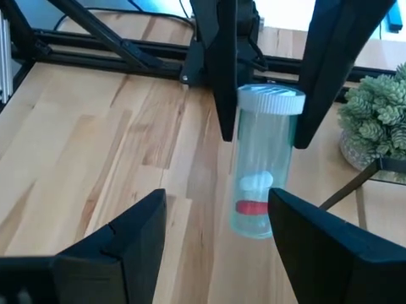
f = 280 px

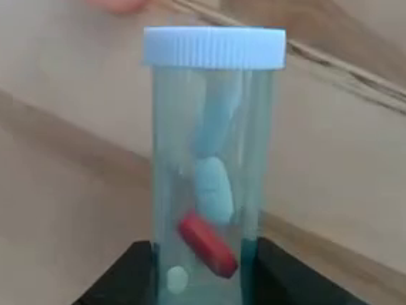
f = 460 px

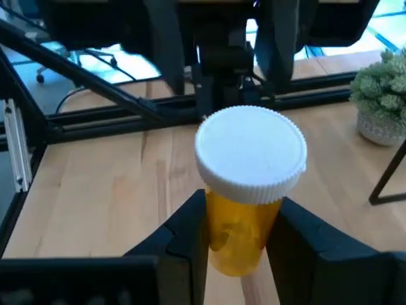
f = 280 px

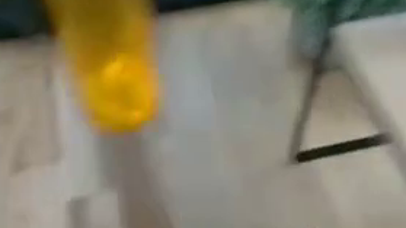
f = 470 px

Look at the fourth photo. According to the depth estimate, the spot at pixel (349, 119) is 0.454 m from the camera.
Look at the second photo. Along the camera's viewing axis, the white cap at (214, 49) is 0.083 m out.
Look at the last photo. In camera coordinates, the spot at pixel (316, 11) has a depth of 0.424 m.
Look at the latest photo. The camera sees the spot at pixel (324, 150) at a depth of 0.429 m.
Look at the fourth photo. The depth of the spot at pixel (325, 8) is 0.418 m.
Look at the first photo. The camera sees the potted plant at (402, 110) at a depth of 0.316 m.
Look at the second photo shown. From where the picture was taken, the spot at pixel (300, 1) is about 0.122 m away.
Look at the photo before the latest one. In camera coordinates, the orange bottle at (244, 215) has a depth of 0.072 m.
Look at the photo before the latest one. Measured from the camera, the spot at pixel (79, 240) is 0.386 m away.
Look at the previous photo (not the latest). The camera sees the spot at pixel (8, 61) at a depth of 0.425 m.
